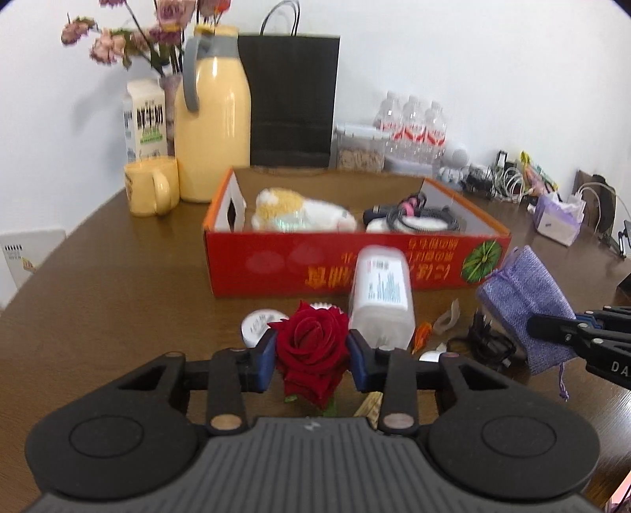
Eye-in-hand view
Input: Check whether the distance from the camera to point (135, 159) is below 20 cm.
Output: no
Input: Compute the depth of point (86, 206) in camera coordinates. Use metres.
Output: Point (86, 206) sits about 0.687 m away.
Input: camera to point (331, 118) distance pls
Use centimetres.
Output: Roughly 56.9 cm.
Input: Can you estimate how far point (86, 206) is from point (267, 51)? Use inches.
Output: About 26.8 in.
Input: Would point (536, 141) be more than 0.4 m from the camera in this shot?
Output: yes
